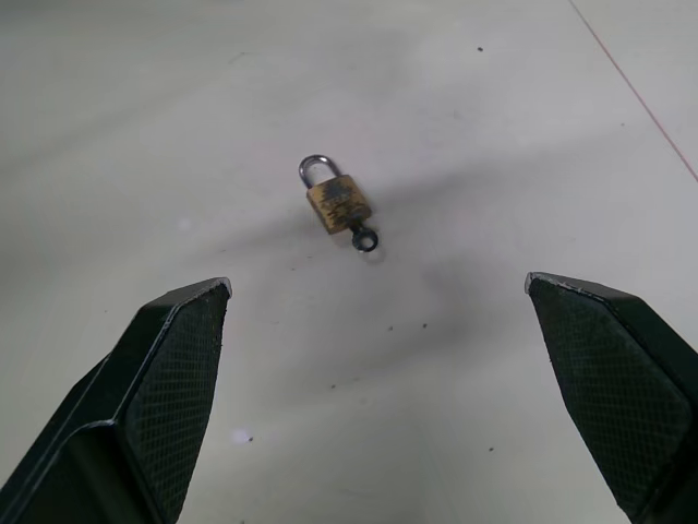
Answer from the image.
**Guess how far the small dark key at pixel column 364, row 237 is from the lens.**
It's 20.1 cm away.

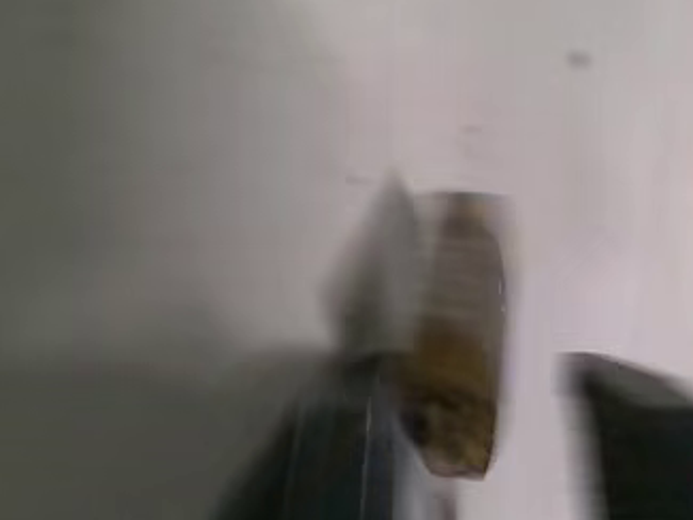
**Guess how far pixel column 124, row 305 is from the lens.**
It's 7.6 cm away.

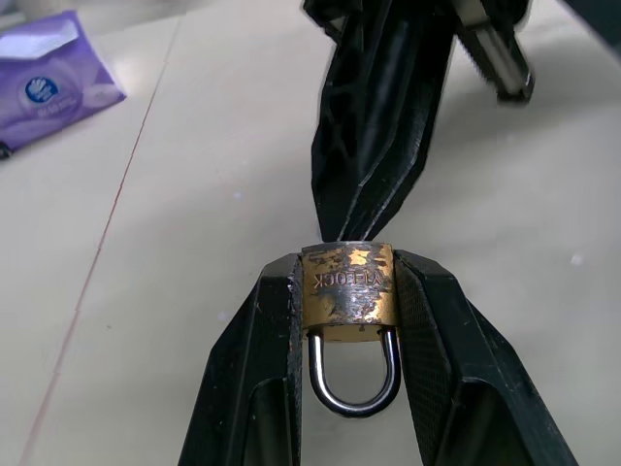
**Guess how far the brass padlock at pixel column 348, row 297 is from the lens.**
It's 8.6 cm away.

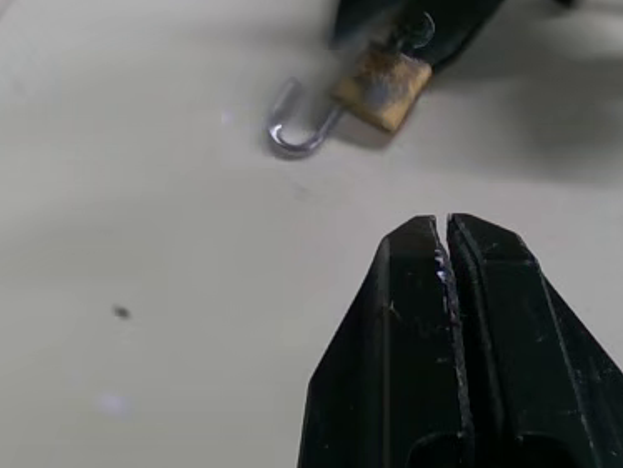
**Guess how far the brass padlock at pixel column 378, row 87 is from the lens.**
It's 19.9 cm away.

